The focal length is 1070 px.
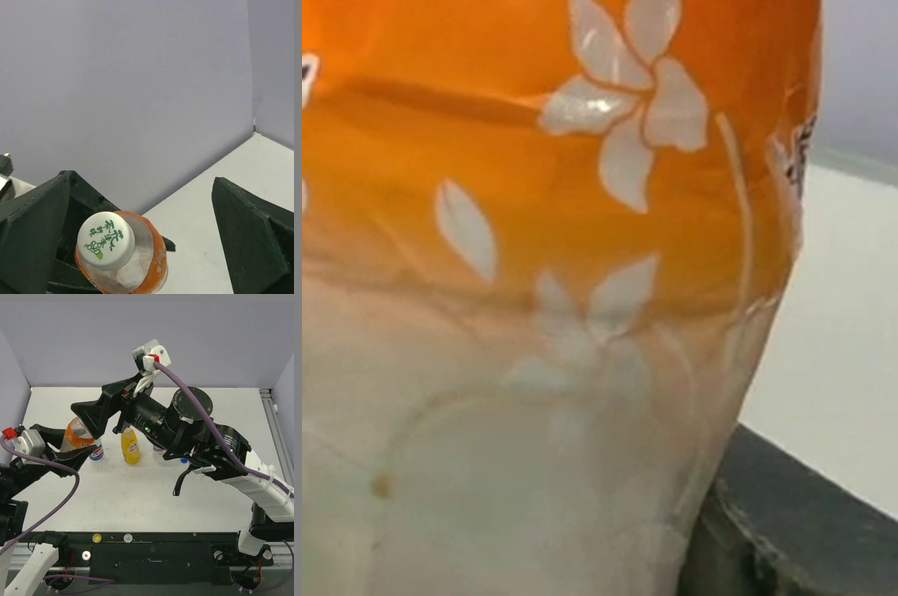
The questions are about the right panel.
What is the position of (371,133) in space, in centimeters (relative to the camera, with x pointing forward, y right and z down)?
(6.9, -1.5, -1.1)

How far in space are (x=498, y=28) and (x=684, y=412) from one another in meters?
0.034

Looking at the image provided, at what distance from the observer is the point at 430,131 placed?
0.068 m

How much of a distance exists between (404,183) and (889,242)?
0.827m

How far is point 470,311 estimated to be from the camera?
0.238 feet

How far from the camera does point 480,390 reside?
0.248 feet

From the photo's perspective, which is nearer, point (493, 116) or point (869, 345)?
point (493, 116)

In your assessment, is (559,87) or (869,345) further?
(869,345)

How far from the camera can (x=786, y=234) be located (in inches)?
3.23

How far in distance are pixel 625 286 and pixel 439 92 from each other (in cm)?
1.8

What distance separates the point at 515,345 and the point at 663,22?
0.024m

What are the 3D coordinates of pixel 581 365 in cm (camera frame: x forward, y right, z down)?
(7.6, -0.1, 0.5)

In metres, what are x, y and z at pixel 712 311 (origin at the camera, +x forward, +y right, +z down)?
(0.078, 0.008, 0.001)

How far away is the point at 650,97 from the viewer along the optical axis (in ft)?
0.227

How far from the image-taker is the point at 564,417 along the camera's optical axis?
0.078m

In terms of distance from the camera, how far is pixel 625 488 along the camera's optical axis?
0.278 feet

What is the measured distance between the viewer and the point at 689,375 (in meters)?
0.081

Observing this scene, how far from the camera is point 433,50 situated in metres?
0.067

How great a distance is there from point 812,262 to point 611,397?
0.783m
